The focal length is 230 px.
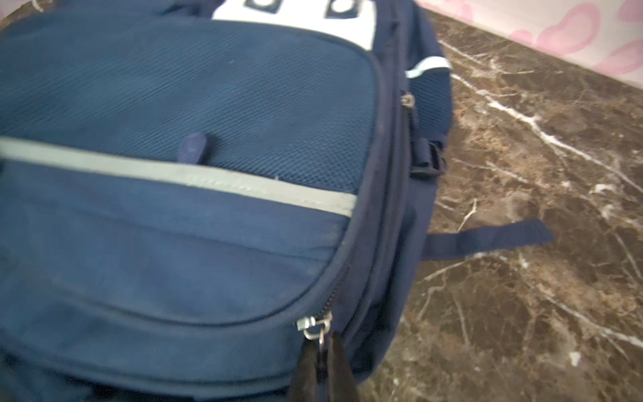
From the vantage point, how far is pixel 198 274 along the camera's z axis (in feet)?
0.29

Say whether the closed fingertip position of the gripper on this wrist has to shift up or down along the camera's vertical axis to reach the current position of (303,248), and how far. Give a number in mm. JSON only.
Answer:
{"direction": "up", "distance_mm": 33}

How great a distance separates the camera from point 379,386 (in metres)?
0.19

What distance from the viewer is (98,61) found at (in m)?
0.13

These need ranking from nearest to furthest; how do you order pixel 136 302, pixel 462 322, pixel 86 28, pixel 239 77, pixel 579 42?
1. pixel 136 302
2. pixel 239 77
3. pixel 86 28
4. pixel 462 322
5. pixel 579 42

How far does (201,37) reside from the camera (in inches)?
5.18

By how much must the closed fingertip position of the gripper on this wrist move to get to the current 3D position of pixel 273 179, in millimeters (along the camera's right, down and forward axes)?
(-18, -59, 2)

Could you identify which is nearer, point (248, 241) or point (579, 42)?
point (248, 241)

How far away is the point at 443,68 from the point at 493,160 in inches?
5.45

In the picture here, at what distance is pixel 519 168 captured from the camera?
0.838 ft

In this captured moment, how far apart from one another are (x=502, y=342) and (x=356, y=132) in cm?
22.6

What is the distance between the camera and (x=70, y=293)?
0.296 ft

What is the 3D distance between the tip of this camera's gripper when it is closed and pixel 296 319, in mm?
16

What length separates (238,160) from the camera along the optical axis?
0.333 ft

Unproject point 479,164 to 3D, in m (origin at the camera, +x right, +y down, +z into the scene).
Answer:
(0.182, -0.040, 0.257)

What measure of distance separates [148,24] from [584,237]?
411 mm

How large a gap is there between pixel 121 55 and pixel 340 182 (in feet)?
0.48

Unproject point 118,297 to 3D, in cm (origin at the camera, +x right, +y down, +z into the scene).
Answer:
(-7.9, 3.5, 8.8)

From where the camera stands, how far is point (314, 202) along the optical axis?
0.309ft

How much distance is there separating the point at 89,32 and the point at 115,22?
0.02m

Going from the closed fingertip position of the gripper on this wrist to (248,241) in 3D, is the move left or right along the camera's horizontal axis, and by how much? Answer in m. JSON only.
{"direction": "left", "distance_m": 0.028}

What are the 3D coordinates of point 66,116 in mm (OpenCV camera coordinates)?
(-135, -43, 121)

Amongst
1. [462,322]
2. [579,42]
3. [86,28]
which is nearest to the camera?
[86,28]

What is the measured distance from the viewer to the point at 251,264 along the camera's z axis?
0.09 metres

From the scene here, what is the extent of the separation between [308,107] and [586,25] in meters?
0.45

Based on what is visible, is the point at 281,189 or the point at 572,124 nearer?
the point at 281,189

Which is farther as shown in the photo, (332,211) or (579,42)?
(579,42)
